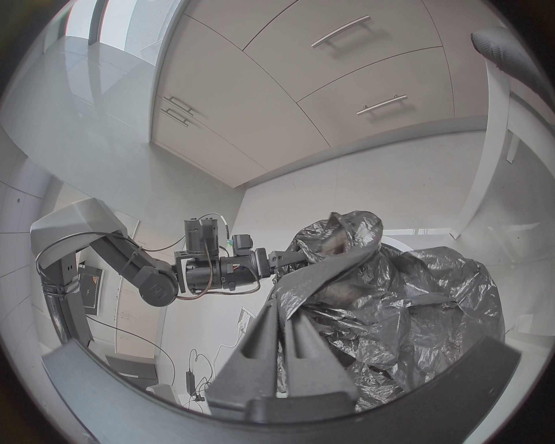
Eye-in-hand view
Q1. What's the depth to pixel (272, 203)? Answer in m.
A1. 0.862 meters.

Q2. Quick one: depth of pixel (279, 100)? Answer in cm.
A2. 39.6 centimeters.

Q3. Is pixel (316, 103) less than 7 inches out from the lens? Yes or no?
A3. No.

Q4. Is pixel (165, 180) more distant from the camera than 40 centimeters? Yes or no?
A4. Yes.

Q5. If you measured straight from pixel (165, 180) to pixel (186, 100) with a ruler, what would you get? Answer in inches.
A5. 20.5 inches.

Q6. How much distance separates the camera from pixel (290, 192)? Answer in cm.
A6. 78.3 centimeters.

